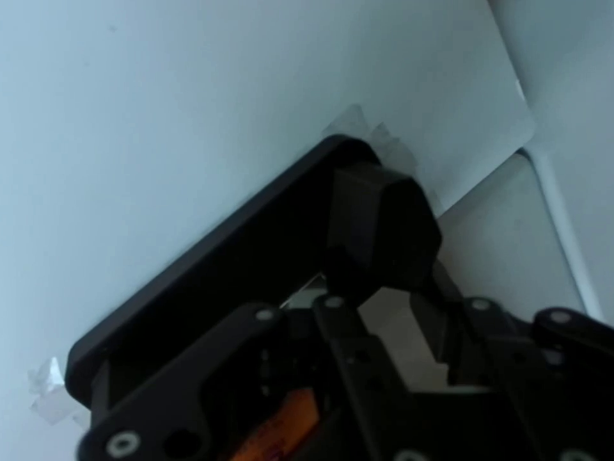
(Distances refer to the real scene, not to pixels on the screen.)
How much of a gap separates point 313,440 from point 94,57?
0.138 metres

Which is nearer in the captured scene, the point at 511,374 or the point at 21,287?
the point at 511,374

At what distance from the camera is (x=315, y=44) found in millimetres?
183

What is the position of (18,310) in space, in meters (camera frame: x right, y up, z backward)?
(-0.106, -0.030, -0.169)

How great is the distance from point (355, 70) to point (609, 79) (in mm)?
150

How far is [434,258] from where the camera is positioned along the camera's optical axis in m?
0.165

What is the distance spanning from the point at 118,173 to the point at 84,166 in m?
0.011

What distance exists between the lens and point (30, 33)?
14.4 cm

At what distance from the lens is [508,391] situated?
0.088 meters

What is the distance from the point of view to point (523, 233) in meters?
0.263

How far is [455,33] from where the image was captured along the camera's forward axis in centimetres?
20.7

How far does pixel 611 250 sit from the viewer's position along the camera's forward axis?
11.70 inches

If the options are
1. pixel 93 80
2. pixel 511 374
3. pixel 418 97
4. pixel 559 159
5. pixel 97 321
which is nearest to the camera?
pixel 511 374

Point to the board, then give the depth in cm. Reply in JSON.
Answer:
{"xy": [71, 159], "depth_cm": 16.1}

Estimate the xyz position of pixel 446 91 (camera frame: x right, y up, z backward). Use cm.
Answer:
(6.3, 6.3, -21.4)

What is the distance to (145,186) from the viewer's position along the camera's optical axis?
17.4cm

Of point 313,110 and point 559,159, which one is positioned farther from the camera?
point 559,159

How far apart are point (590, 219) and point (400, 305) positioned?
0.133 meters
